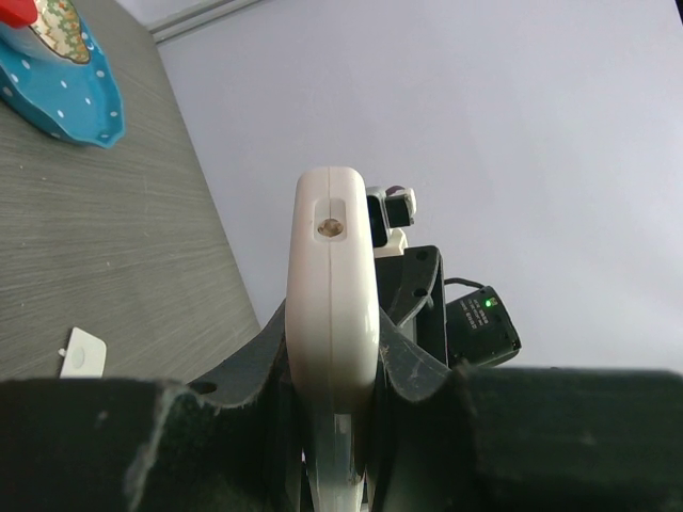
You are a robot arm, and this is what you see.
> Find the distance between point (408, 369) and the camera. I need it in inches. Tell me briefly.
Point (408, 369) appears at a camera distance of 3.4 inches.
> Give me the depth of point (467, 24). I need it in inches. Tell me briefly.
Seen from the camera, point (467, 24) lies at a depth of 30.0 inches.
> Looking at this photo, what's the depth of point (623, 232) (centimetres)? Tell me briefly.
The distance between the lens and point (623, 232) is 77.3 centimetres.
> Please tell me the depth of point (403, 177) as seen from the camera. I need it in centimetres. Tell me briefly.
Looking through the camera, point (403, 177) is about 78.4 centimetres away.
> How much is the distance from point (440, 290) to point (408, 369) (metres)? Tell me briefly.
distance from point (440, 290) to point (408, 369) is roughly 0.185 metres
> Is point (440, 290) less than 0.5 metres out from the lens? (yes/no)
yes
